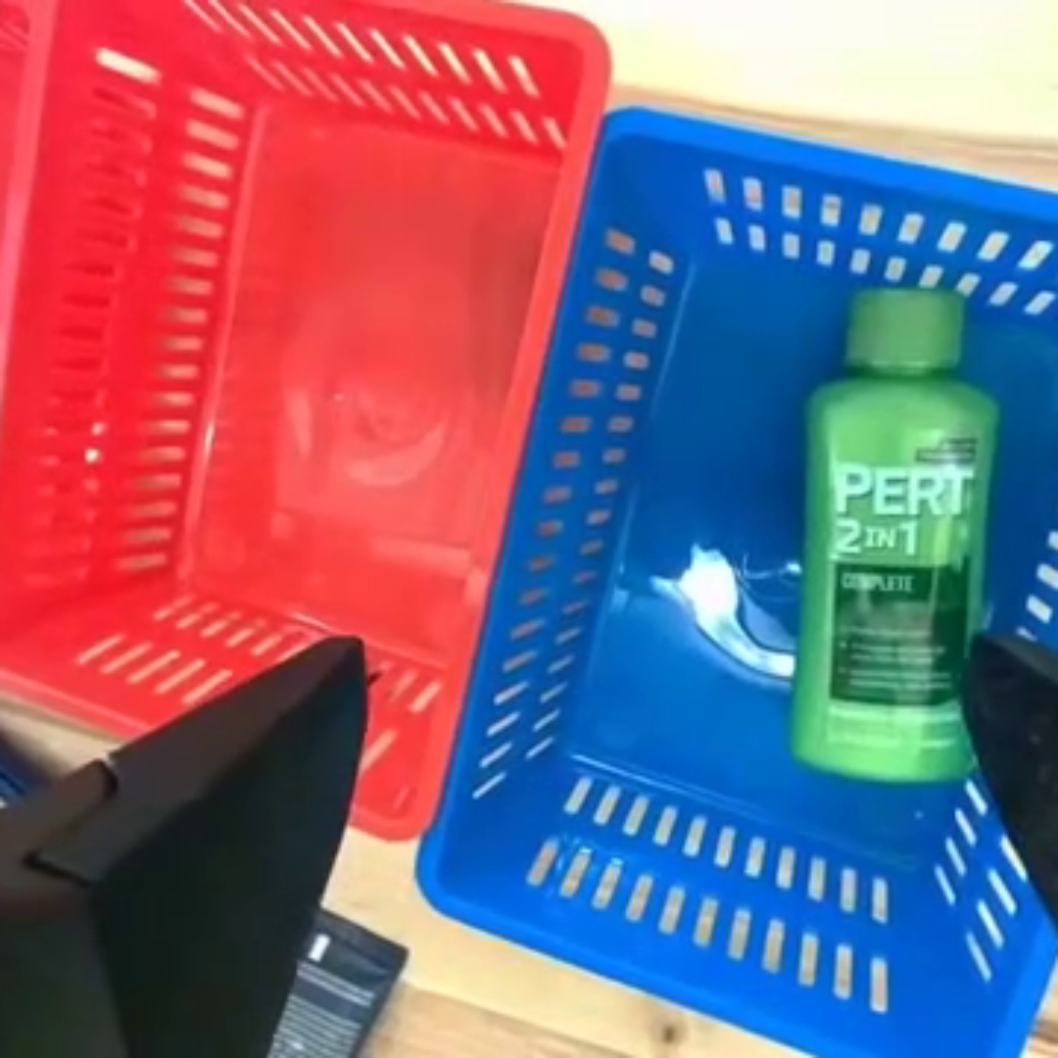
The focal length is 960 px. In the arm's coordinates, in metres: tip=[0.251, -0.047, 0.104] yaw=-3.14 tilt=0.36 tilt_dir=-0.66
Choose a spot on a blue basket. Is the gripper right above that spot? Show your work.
Blue basket: pixel (633, 442)
Spot straight below the gripper: (790, 546)
Offset right in the picture: about -0.035 m
Offset up in the picture: about 0.023 m
Picture right, in the arm's axes = (cos(yaw), sin(yaw)) = (cos(-3.14), sin(-3.14)) = (-1.000, -0.002)
Picture up, in the arm's axes = (-sin(yaw), cos(yaw)) = (0.002, -1.000)
Move = offset right * picture right + offset up * picture up = -0.035 * (-1.000, -0.002) + 0.023 * (0.002, -1.000) = (0.035, -0.023) m
New position = tip + move = (0.251, -0.047) + (0.035, -0.023) = (0.286, -0.070) m
Length of the move = sqrt(0.035^2 + (-0.023)^2) = 0.042 m
Lined up (within 0.02 m)? 0.042 >= 0.02, so no
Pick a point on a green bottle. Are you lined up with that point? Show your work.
Green bottle: pixel (897, 536)
Spot straight below the gripper: (790, 546)
Offset right in the picture: about 0.023 m
Offset up in the picture: about 0.007 m
Picture right, in the arm's axes = (cos(yaw), sin(yaw)) = (cos(-3.14), sin(-3.14)) = (-1.000, -0.002)
Picture up, in the arm's axes = (-sin(yaw), cos(yaw)) = (0.002, -1.000)
Move = offset right * picture right + offset up * picture up = 0.023 * (-1.000, -0.002) + 0.007 * (0.002, -1.000) = (-0.023, -0.007) m
New position = tip + move = (0.251, -0.047) + (-0.023, -0.007) = (0.228, -0.054) m
Length of the move = sqrt((-0.023)^2 + (-0.007)^2) = 0.024 m
Lined up (within 0.02 m)? 0.024 >= 0.02, so no
